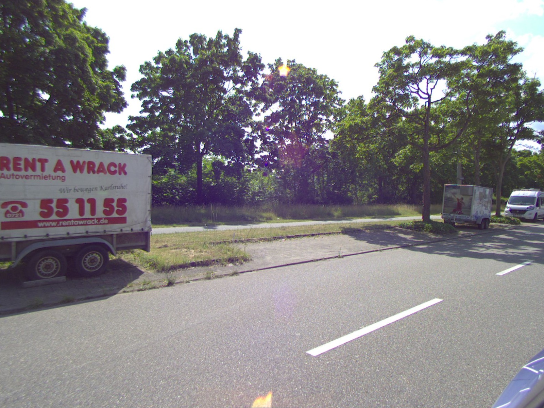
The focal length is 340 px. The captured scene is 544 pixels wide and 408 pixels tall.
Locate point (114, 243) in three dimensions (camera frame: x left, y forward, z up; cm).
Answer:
(310, 657, -74)

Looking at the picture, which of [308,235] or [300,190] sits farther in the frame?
[300,190]

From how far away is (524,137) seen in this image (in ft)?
83.5

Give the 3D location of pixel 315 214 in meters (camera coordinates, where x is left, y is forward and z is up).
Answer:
(-2.84, 22.29, -0.65)

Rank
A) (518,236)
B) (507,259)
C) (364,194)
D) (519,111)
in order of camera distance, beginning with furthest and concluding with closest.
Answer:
(364,194) → (519,111) → (518,236) → (507,259)

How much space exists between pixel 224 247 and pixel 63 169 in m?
4.28

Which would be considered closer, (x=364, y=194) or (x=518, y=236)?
(x=518, y=236)

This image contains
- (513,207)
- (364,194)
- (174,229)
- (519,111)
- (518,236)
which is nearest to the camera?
(174,229)

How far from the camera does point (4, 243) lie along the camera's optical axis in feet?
17.9

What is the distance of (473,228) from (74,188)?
745 inches

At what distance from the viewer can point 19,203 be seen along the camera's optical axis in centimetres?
553

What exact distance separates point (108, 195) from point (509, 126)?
90.7ft

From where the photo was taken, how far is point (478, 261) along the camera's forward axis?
892 cm

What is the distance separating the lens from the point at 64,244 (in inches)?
230

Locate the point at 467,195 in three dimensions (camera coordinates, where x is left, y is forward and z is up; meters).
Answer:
(-10.68, 18.72, 0.46)

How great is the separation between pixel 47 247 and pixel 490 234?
17.9 metres

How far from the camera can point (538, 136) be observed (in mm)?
23873

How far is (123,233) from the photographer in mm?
6672

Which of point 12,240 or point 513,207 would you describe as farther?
point 513,207

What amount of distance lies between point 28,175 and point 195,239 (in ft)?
16.4

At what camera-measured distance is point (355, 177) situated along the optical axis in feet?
109

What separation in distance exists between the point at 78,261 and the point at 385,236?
1123cm

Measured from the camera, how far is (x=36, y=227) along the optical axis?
572cm
